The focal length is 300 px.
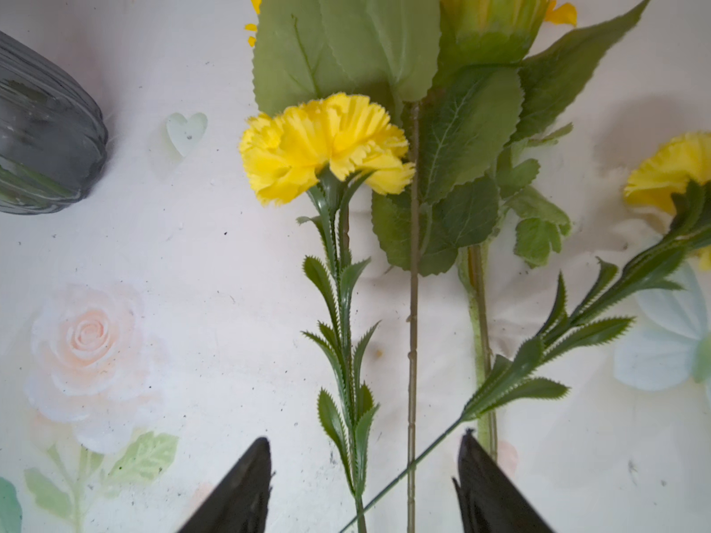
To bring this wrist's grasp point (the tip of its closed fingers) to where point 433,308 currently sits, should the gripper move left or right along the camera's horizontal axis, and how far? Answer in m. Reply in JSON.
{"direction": "right", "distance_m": 0.047}

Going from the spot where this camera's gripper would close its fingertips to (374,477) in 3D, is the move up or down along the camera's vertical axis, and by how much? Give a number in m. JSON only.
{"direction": "down", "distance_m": 0.068}

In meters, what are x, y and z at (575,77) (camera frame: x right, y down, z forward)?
(0.093, -0.075, 0.127)

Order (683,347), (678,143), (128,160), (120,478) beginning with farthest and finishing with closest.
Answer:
(128,160), (120,478), (683,347), (678,143)

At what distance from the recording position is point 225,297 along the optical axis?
21.2 centimetres

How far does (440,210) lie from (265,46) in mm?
122

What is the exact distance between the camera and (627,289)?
143mm

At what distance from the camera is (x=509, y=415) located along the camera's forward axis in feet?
0.571

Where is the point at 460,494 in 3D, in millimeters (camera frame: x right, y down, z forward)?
(33, 66, 89)

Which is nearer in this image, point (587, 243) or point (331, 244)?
point (331, 244)

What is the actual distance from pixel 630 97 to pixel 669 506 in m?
0.228

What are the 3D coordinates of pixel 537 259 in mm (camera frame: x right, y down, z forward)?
(107, -4, 172)

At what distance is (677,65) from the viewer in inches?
7.44

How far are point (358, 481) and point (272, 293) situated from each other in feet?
0.389

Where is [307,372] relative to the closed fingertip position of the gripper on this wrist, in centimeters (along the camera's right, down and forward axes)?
(-3.5, 1.2, 10.3)

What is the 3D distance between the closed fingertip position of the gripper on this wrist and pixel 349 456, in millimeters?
76

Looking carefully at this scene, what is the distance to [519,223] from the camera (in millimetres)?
183

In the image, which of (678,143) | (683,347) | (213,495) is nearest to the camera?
(213,495)

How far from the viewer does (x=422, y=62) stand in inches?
5.06

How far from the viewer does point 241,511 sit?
0.070 meters

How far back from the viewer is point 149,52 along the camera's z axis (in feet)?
0.821

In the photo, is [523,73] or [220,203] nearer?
[523,73]

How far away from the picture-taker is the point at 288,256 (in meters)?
0.209

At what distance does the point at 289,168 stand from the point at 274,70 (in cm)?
7.2

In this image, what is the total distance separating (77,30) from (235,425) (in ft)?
1.073

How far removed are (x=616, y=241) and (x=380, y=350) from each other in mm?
158

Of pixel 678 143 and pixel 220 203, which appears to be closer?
pixel 678 143
